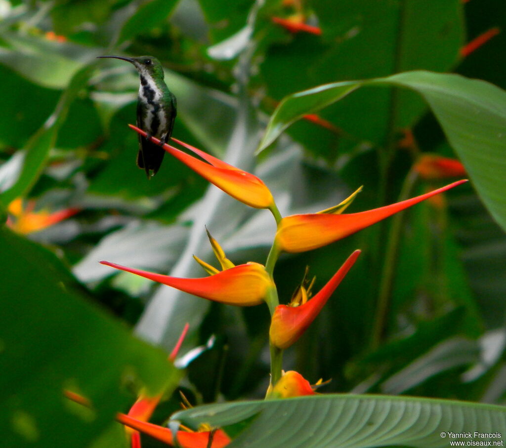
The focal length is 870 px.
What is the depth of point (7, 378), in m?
0.493
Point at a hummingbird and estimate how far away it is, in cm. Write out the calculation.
Position in the image: (152, 111)
Endpoints: (149, 57), (155, 173)
Size in the image = sqrt((155 - 149)^2 + (173 - 57)^2) = 116 px
Physical size: about 8.2 cm
Depth = focal length * physical size / size in the image = 870 * 8.2 / 116 = 61.5 cm
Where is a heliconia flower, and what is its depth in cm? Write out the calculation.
Position in the image: (337, 223)
Endpoints: (274, 241), (466, 181)
Size in the image = sqrt((466 - 274)^2 + (241 - 181)^2) = 201 px
Physical size: about 13.3 cm
Depth = focal length * physical size / size in the image = 870 * 13.3 / 201 = 57.6 cm
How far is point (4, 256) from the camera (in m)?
0.478
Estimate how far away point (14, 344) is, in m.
0.484
